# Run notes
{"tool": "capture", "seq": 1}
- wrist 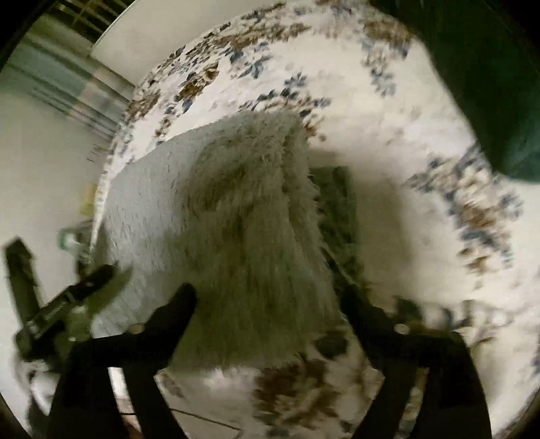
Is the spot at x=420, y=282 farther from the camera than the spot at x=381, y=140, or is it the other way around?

spot at x=381, y=140

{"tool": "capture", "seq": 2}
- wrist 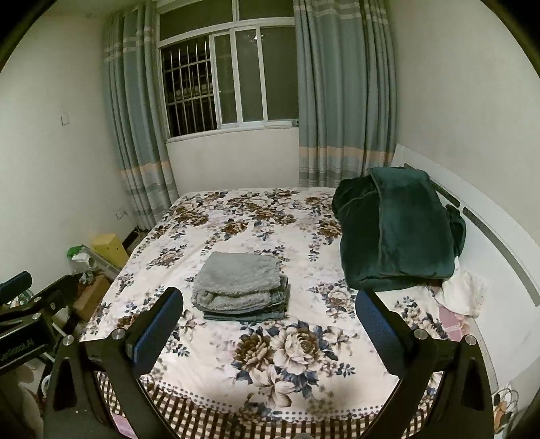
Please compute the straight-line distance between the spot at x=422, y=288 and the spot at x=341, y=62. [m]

1.655

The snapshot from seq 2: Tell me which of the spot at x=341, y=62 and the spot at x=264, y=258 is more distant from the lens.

spot at x=341, y=62

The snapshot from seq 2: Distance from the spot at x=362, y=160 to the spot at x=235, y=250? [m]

1.334

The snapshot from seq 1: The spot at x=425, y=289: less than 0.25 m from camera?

Yep.

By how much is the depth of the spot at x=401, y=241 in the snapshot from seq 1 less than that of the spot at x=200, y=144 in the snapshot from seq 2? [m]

1.618

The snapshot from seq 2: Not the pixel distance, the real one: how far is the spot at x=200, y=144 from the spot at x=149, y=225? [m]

1.103

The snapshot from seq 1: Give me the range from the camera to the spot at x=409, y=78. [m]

0.164

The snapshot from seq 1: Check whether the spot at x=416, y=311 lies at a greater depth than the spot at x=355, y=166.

Nope.

